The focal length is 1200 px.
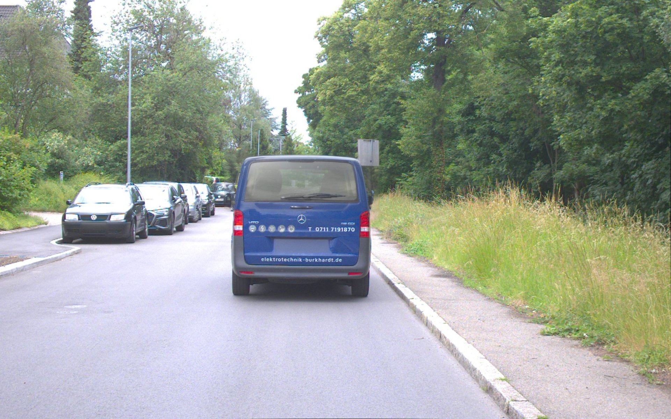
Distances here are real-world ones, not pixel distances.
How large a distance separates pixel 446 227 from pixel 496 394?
19.2 m

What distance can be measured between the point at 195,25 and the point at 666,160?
4410 cm

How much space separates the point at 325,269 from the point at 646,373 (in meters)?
6.21

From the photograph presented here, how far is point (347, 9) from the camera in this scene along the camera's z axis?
7842cm

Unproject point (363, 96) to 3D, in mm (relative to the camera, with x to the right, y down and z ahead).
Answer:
(1987, -6973, 77478)

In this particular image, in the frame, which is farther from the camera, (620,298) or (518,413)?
(620,298)

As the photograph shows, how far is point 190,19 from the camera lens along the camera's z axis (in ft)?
237

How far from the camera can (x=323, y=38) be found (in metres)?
78.1

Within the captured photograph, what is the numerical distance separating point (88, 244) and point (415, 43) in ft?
70.1

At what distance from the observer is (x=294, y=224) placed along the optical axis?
15.0m

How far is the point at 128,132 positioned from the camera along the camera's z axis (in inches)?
2852

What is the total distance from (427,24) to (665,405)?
38.7 meters

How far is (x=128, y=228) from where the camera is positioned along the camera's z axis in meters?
28.4

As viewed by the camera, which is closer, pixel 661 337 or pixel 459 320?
pixel 661 337

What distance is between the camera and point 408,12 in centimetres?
4661

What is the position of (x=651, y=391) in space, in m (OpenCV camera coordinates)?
(2.30, 1.34, 8.64)

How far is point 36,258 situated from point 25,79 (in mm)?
32262

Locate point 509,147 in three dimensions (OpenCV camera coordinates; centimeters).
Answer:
(855, -279, 5819)

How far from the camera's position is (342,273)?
49.3 feet

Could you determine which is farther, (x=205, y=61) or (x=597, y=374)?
(x=205, y=61)

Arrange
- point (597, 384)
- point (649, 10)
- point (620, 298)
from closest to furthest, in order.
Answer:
point (597, 384) → point (620, 298) → point (649, 10)

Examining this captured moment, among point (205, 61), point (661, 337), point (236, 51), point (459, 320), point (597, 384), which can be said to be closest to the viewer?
point (597, 384)

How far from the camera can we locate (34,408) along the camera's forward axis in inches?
321
